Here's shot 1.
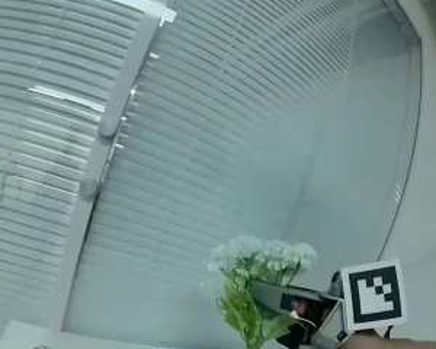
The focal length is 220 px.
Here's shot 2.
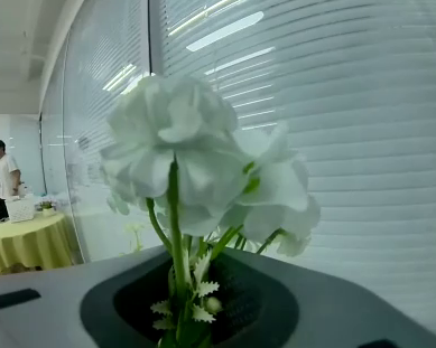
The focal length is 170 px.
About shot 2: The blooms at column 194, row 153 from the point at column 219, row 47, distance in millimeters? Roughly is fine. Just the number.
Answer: 305
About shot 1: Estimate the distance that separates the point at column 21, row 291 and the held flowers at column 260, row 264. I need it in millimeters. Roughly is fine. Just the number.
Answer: 466
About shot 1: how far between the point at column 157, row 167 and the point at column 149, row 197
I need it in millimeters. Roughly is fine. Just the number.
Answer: 60
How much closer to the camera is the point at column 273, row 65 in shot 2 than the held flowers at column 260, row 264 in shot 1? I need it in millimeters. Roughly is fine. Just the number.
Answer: 56
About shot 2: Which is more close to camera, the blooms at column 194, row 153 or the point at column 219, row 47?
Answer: blooms at column 194, row 153
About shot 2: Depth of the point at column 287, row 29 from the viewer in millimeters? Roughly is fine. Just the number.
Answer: 212
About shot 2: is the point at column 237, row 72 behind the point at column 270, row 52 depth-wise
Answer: yep
